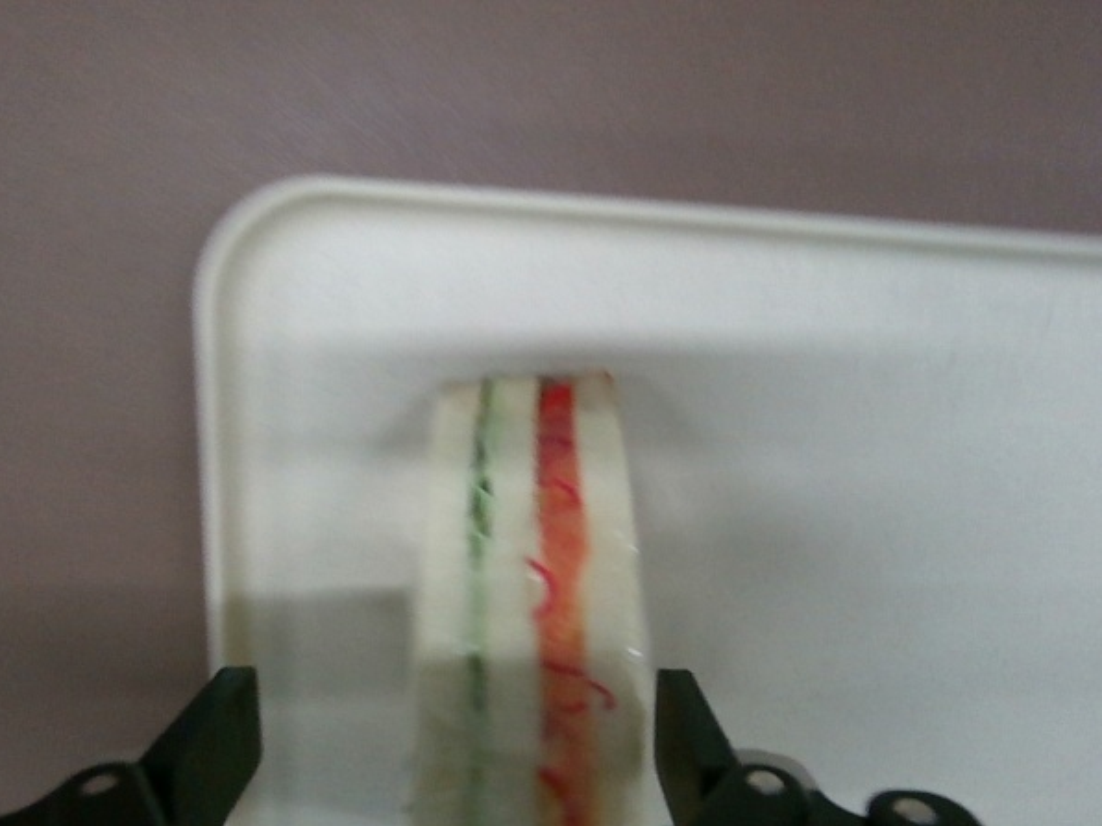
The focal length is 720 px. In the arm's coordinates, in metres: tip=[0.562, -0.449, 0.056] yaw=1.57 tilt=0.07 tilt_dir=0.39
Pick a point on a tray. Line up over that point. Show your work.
Tray: at (882, 462)
Where the gripper would land: (462, 682)
Gap right in the picture ≈ 0.122 m
Gap up in the picture ≈ 0.037 m
Picture right, in the arm's axes = (cos(yaw), sin(yaw)) = (cos(1.57), sin(1.57)) = (0.001, 1.000)
Picture up, in the arm's axes = (-sin(yaw), cos(yaw)) = (-1.000, 0.001)
Move = gap right × picture right + gap up × picture up = 0.122 × (0.001, 1.000) + 0.037 × (-1.000, 0.001) = (-0.037, 0.122) m
Goal = tip + move = (0.562, -0.449) + (-0.037, 0.122) = (0.525, -0.327) m
Length of the move = √((-0.037)² + 0.122²) = 0.127 m
Lined up to begin with (within 0.02 m)? 0.127 ≥ 0.02, so no
